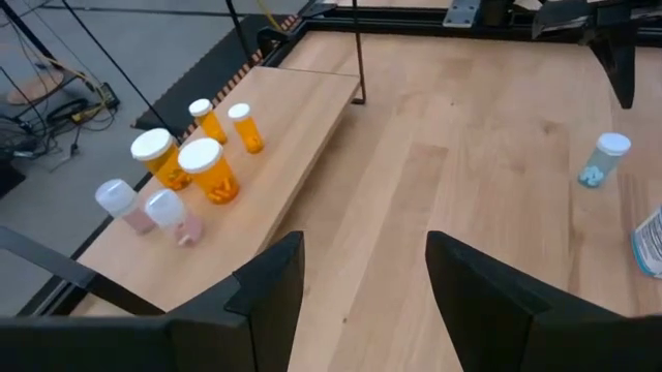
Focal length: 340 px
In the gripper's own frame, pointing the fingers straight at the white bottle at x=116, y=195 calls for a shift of 23.3 centimetres to the left and 6.7 centimetres down.
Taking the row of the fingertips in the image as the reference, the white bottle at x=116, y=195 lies above it.
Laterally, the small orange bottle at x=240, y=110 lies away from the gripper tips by 12.0 centimetres to the left.
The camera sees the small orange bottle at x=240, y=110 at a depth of 39.0 centimetres.
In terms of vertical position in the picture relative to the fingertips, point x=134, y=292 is further down.
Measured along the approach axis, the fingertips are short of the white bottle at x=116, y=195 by 22.0 centimetres.
